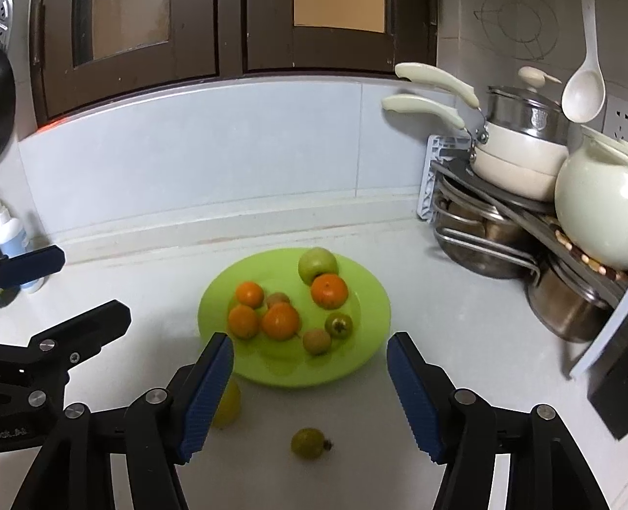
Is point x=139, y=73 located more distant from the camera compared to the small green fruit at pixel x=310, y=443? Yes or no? yes
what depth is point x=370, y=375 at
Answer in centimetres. 28.3 centimetres
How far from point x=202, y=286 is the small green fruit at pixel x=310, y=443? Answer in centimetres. 26.5 centimetres
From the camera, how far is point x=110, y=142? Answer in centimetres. 36.1 centimetres
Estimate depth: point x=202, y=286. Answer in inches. 15.5 inches
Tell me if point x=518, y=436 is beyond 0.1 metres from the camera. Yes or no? no
